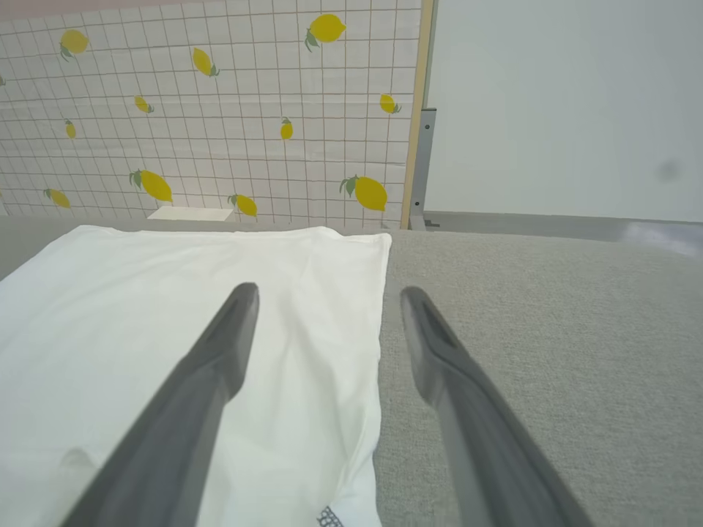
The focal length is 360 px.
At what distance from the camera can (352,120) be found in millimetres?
813

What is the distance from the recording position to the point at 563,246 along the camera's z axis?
41.2 centimetres

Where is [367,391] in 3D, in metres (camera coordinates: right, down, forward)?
(0.010, 0.080, 0.228)

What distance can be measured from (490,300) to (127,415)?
279mm

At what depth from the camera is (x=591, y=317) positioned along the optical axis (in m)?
0.302

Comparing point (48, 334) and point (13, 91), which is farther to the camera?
point (13, 91)

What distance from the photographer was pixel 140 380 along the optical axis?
0.229 meters

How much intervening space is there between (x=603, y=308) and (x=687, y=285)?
11.5 centimetres

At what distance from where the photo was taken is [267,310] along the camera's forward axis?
0.949 feet

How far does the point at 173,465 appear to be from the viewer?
0.188 feet

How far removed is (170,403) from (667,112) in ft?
3.926

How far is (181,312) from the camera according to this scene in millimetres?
283

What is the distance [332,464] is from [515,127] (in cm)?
95.6

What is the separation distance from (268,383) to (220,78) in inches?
30.47

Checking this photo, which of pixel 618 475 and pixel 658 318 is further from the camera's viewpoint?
pixel 658 318

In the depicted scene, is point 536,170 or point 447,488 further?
point 536,170

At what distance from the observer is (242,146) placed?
0.864m

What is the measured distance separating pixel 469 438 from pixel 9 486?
0.249 metres

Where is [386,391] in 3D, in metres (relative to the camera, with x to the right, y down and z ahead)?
(0.022, 0.081, 0.233)

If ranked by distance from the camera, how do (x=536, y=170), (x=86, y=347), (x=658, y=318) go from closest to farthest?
(x=86, y=347)
(x=658, y=318)
(x=536, y=170)

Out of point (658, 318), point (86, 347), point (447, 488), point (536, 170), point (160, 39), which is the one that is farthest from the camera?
point (536, 170)

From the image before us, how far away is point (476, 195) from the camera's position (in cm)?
104.3

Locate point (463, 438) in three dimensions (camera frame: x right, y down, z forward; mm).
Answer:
(21, 33, 70)
